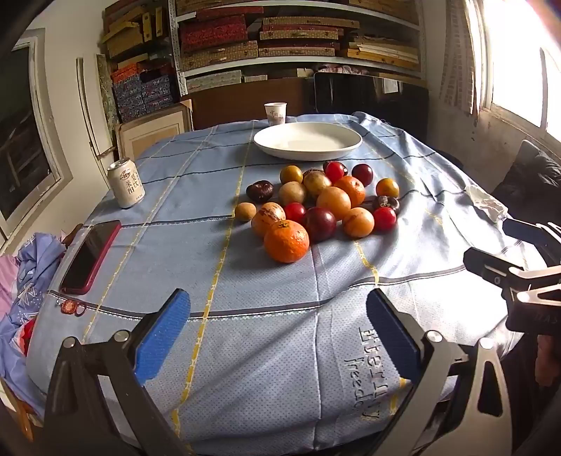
**Question:** If I tell a helper to swap the drink can at (123, 178) with the small yellow fruit at (244, 213), in which direction would they carry the small yellow fruit at (244, 213) across the image, right or left?
(A) right (B) left
**Answer:** B

**Question:** Cutting a strip off one side of this photo to lose the drink can at (123, 178) but keep the small yellow fruit at (244, 213), which side should I cut, right or left?
(A) left (B) right
**Answer:** A

